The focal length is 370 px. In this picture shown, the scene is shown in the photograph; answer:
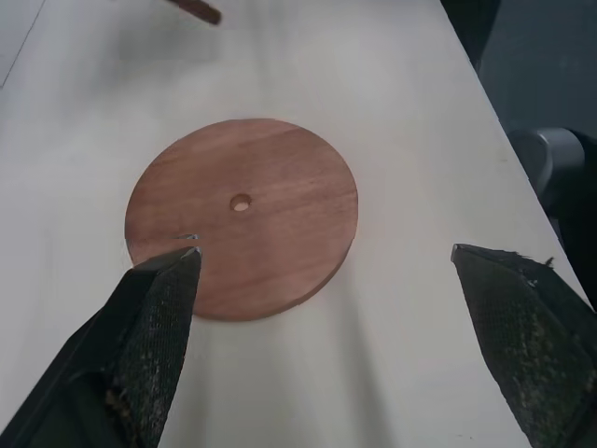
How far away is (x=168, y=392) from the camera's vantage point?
0.247 feet

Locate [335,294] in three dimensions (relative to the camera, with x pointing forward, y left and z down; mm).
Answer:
(201, -20, 38)

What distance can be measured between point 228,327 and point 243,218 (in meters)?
0.062

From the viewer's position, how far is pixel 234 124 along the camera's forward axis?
10.11 inches

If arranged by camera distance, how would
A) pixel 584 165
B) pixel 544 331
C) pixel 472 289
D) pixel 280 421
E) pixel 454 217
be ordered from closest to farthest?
pixel 544 331 < pixel 472 289 < pixel 280 421 < pixel 454 217 < pixel 584 165

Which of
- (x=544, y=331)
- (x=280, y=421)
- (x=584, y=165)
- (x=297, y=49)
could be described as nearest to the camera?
(x=544, y=331)

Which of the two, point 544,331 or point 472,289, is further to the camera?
point 472,289

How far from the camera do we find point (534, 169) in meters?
0.378

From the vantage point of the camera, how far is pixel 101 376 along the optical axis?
2.18 inches

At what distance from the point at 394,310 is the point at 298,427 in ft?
0.246

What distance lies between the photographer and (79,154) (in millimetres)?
267

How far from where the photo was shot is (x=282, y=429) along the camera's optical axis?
17.1cm

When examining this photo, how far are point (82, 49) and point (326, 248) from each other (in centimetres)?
30.4

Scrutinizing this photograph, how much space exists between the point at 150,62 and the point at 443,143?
0.251 m

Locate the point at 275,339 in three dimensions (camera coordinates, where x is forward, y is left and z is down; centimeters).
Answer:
(19.2, 1.2, 5.9)

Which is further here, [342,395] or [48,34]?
[48,34]

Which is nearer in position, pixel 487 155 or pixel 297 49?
pixel 487 155

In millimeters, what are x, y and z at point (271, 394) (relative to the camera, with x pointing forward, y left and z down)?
(179, 13, 83)

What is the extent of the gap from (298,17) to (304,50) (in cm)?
4.9

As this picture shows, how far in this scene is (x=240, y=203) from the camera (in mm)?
223

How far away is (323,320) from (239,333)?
0.045 metres

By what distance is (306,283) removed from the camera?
0.644 feet

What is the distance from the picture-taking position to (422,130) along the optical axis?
10.07 inches
